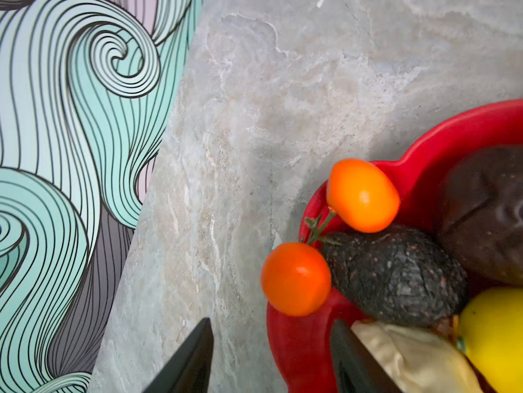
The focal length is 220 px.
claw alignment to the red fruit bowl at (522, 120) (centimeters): 12 to the right, 7 up
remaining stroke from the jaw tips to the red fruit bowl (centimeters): 5
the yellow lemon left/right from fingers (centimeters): 10 to the right
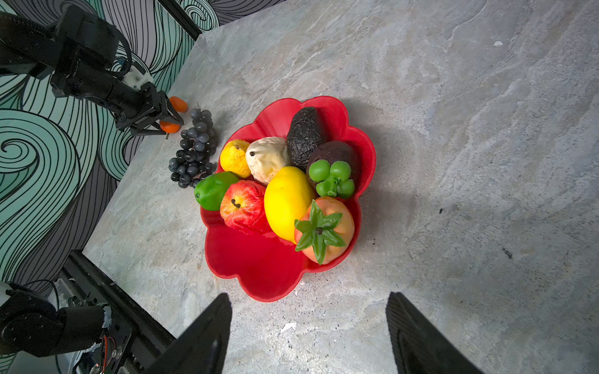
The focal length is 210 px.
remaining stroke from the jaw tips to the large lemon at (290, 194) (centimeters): 15
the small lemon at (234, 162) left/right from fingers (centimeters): 10 to the left
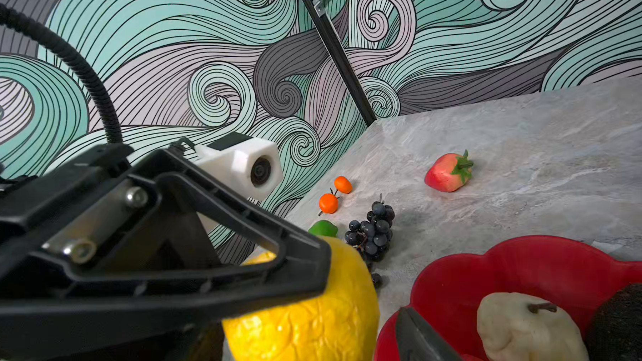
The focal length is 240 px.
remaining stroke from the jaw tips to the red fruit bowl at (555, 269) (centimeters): 10
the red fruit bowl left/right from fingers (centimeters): 23 to the right
